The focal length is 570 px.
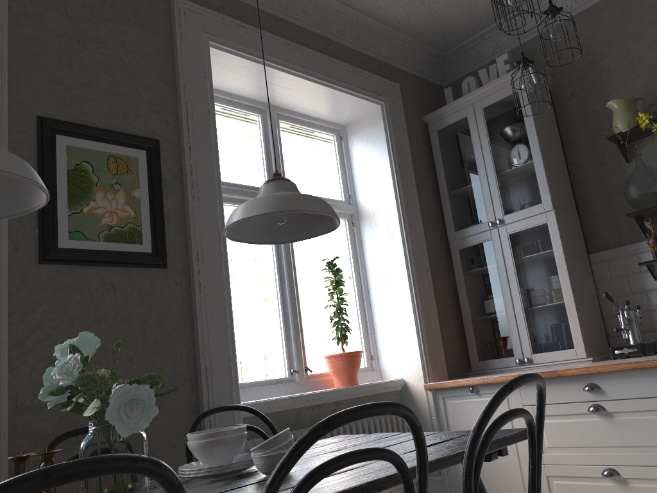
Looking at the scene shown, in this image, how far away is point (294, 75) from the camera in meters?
3.44

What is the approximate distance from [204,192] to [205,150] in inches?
8.8

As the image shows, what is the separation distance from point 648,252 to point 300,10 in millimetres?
2607

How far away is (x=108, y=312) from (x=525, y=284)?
245cm

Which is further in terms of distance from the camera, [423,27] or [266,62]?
[423,27]

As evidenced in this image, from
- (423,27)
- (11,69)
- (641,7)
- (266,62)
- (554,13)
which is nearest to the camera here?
(11,69)

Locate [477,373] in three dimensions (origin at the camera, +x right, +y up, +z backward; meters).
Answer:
(0.82, -0.84, -3.78)

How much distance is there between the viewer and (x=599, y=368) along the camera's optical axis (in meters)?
2.74

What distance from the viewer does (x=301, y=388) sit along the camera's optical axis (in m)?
3.35

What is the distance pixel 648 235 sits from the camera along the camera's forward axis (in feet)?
11.4

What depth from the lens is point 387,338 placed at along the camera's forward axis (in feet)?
12.5

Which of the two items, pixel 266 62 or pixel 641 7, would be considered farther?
pixel 641 7

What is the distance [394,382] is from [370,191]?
51.7 inches

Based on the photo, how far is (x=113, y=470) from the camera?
2.23 ft

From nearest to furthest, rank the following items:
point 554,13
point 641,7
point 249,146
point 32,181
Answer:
point 32,181 < point 554,13 < point 641,7 < point 249,146

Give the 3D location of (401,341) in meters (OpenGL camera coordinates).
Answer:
(0.32, -0.62, -3.71)

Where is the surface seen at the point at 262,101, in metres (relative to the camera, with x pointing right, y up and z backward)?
(-0.59, 0.94, -3.69)

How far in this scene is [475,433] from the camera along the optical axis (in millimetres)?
1235

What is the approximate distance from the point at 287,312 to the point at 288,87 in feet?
4.59

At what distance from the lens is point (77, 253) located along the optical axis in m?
2.28

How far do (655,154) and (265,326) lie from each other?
213 inches

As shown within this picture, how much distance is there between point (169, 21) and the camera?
2.90m

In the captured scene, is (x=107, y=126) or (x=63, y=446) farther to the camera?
(x=107, y=126)
